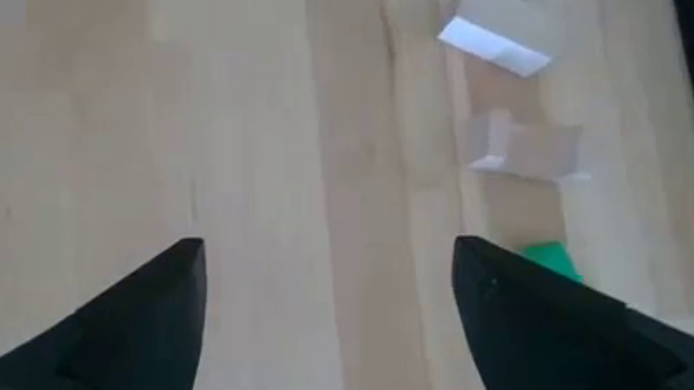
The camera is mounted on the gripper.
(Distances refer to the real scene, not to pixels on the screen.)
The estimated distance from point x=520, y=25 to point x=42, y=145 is 283 millimeters.
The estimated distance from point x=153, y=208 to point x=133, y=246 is 24 millimeters.
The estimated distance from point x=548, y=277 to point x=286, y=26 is 280 millimeters.
